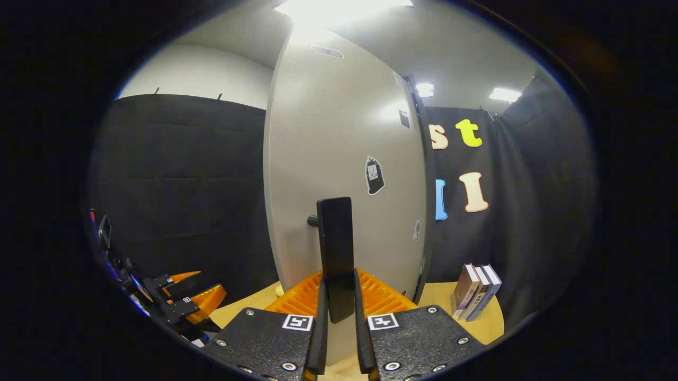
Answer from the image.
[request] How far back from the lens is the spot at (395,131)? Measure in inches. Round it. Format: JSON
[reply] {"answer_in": 11}
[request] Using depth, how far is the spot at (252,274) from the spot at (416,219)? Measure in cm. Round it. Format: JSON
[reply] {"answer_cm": 122}
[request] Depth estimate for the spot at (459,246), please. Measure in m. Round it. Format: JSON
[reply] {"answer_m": 0.83}
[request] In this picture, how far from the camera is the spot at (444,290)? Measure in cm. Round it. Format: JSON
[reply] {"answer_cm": 61}
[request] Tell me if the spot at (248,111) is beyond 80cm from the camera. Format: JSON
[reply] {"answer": true}
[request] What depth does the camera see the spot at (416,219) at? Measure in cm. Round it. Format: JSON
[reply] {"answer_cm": 33}
